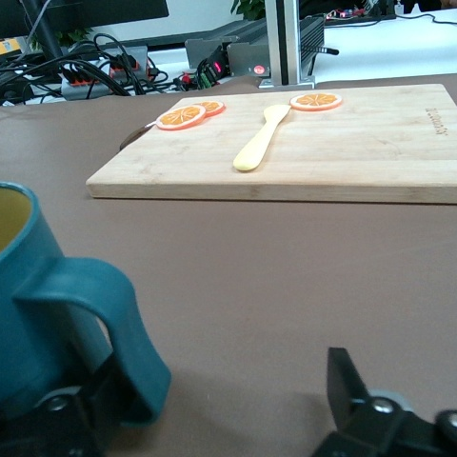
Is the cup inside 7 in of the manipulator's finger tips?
Yes.

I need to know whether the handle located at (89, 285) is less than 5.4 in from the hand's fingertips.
Yes.

